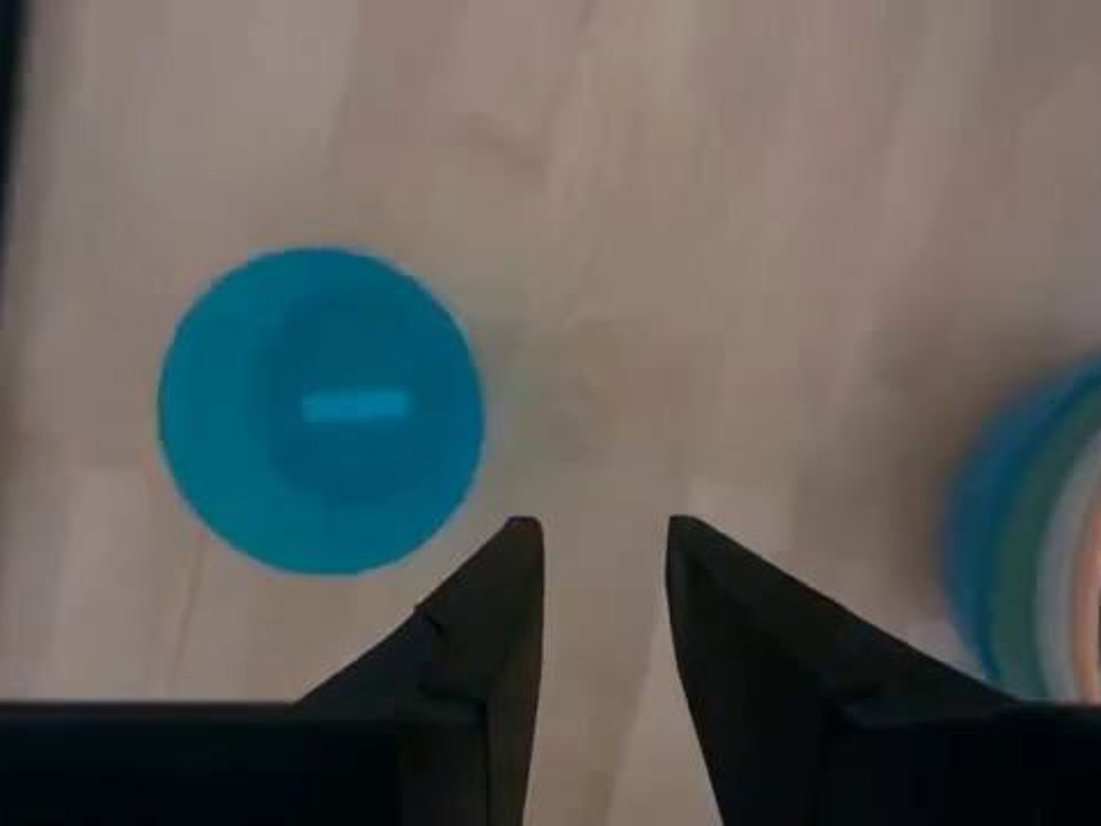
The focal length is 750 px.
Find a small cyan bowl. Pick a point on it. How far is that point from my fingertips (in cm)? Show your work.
Where the fingertips would meet: pixel (615, 550), depth ≈ 11.0 cm
Small cyan bowl: pixel (322, 411), depth ≈ 30.9 cm
Ahead = object depth − fingertip depth = 30.9 − 11.0 = 19.9 cm
Right of the fingertips ≈ -10.3 cm
Down from the fingertips ≈ -2.3 cm
Straight-line distance = √(ahead² + right² + down²) = √(19.9² + (-10.3)² + (-2.3)²) = 22.5 cm
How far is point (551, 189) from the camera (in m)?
0.296
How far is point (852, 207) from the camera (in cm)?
29.4
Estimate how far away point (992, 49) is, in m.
0.286
